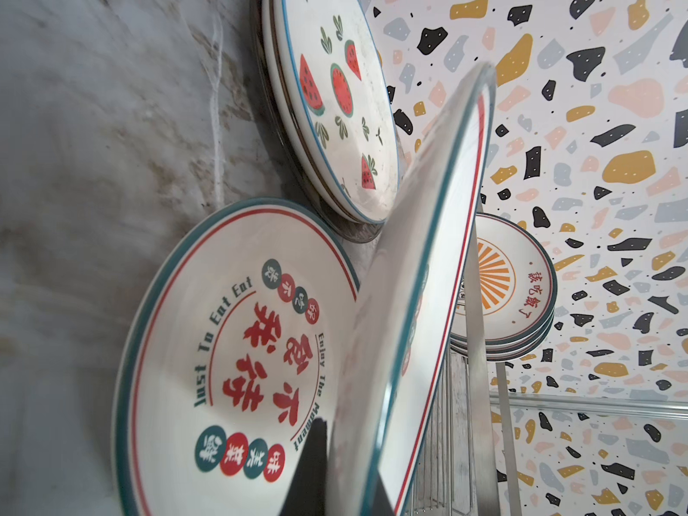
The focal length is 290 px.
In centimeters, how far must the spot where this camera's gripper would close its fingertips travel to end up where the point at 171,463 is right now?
7.1

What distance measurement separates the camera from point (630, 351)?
0.69 meters

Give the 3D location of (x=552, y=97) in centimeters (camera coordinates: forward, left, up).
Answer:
(47.5, -32.3, 23.2)

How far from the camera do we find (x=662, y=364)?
26.86 inches

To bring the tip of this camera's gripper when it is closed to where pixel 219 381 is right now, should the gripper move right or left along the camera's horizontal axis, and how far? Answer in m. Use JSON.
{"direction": "left", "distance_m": 0.057}

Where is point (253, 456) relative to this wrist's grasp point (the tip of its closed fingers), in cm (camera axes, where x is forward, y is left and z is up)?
(5.6, 4.4, -4.3)

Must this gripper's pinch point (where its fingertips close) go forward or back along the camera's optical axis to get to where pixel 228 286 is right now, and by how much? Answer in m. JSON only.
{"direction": "forward", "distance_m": 0.053}

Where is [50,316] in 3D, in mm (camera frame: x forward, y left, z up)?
(97, 104, -19)

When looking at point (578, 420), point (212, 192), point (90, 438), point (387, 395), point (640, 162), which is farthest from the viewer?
point (578, 420)

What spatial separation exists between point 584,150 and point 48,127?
654 mm

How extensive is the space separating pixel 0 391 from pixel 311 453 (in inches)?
3.93

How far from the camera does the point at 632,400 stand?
76.6 centimetres

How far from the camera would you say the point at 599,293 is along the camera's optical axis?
0.64 m

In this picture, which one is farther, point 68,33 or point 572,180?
point 572,180

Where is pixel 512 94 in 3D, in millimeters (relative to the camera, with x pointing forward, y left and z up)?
(486, -269, 243)

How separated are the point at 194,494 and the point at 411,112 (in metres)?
0.57

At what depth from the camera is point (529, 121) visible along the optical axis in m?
0.50

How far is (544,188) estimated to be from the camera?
0.55 metres

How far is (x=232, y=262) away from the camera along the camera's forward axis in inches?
5.79

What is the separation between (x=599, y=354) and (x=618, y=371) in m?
0.07

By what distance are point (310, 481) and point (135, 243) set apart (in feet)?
0.39

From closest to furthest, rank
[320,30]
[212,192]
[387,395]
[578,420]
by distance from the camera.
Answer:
1. [387,395]
2. [212,192]
3. [320,30]
4. [578,420]

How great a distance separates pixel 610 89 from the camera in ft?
1.48

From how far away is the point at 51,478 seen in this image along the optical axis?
0.295 ft

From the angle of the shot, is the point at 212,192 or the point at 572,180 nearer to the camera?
the point at 212,192

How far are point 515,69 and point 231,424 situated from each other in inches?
22.65

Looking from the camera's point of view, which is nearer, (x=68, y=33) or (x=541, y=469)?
(x=68, y=33)
